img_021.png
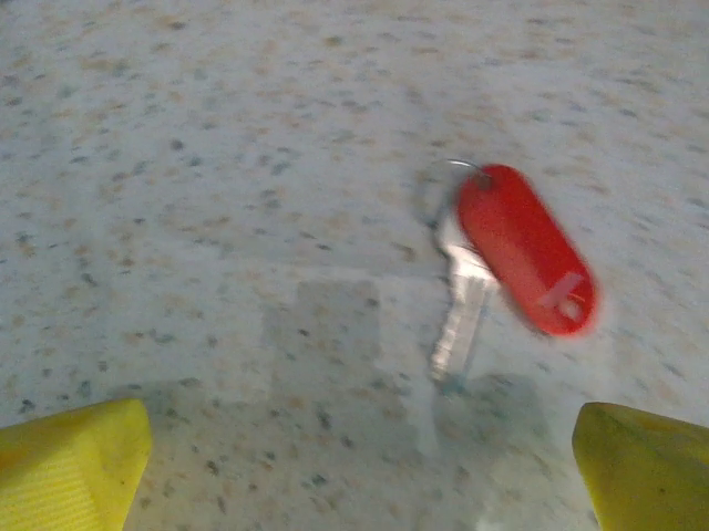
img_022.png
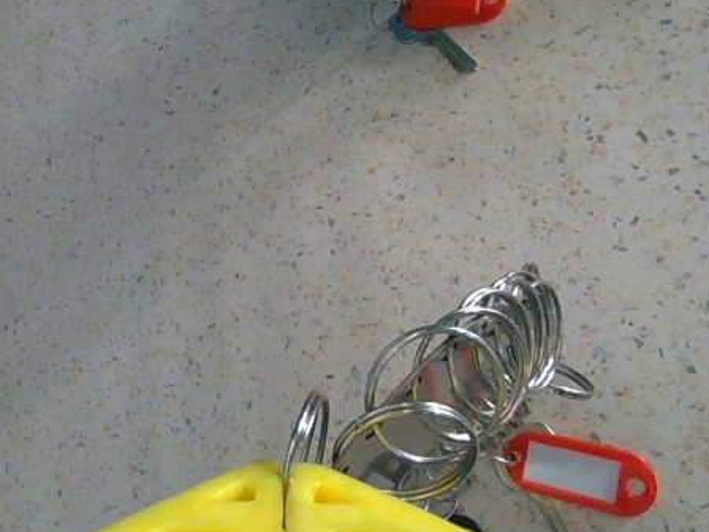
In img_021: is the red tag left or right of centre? right
